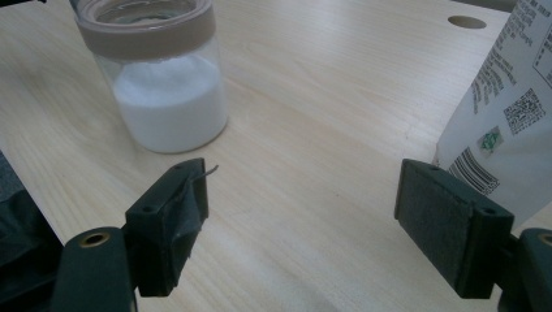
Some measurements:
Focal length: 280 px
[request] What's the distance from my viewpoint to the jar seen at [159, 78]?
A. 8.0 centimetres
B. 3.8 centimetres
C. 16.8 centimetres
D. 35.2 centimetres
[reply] C. 16.8 centimetres
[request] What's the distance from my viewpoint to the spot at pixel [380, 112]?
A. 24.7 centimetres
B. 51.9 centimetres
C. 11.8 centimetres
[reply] A. 24.7 centimetres
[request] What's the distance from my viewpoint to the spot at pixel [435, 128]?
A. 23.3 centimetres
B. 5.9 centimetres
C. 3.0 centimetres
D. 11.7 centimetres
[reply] A. 23.3 centimetres
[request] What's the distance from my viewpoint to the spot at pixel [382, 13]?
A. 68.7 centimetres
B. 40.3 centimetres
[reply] B. 40.3 centimetres
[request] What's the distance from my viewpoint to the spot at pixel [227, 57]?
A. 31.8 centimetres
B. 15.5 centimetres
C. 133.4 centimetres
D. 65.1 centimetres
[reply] A. 31.8 centimetres
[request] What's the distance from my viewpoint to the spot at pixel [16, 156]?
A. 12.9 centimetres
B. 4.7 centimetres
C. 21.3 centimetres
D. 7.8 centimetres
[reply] C. 21.3 centimetres
